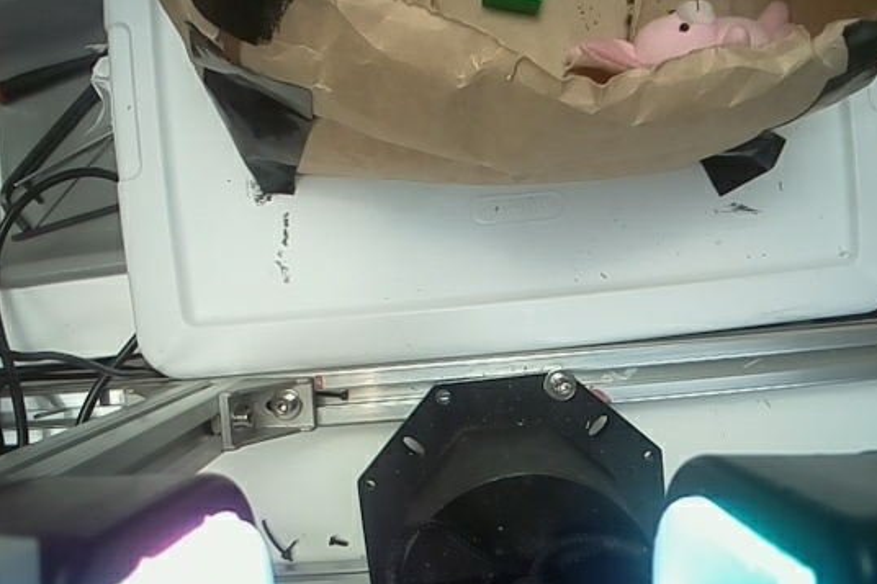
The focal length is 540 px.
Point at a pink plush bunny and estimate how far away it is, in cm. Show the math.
Pixel: (689, 28)
Edges: (567, 52), (787, 9)
Span in pixels = sqrt((787 - 567)^2 + (52 - 9)^2) = 224 px
True span ≈ 10.7 cm
Depth = focal length * true span / span in pixels = 540 * 10.7 / 224 = 25.8 cm
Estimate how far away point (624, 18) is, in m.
0.269
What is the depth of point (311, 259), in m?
0.282
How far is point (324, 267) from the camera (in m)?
0.282
